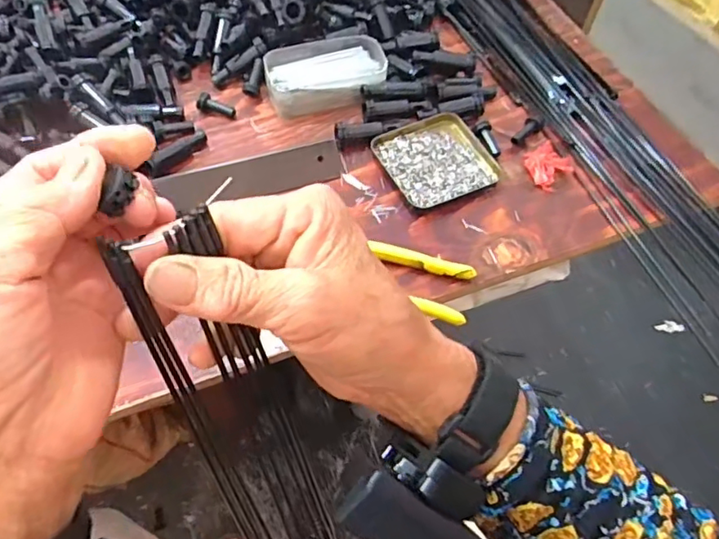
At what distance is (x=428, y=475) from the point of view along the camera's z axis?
0.236 metres

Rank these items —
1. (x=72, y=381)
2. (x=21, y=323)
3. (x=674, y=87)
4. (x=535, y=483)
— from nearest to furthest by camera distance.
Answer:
(x=21, y=323) → (x=72, y=381) → (x=535, y=483) → (x=674, y=87)

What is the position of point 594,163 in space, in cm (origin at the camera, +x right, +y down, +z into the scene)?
(22.4, -10.1, 54.2)

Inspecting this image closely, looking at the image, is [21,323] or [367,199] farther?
[367,199]

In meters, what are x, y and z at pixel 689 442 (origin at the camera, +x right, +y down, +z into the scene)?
(0.660, 0.346, 1.139)

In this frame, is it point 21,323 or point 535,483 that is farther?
point 535,483

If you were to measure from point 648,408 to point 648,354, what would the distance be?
0.110m

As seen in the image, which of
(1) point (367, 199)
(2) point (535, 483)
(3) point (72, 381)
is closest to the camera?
(3) point (72, 381)

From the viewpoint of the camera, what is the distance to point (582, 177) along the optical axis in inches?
20.98

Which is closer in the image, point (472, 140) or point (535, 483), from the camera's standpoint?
point (535, 483)

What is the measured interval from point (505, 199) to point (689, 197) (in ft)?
0.547

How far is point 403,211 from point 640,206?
0.705 feet

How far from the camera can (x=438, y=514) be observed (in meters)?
0.239

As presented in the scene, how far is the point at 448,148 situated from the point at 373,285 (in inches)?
13.82

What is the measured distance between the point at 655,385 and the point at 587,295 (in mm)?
223

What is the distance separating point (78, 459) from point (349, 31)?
504mm

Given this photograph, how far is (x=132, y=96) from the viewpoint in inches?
22.01

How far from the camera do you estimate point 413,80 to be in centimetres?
57.1

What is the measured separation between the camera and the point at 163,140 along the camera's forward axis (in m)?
0.530

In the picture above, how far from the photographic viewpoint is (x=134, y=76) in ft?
1.861

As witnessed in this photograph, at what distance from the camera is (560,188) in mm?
522

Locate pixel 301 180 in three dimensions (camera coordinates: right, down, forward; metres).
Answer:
(-0.054, -0.084, 0.525)

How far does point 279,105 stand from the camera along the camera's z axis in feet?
1.829
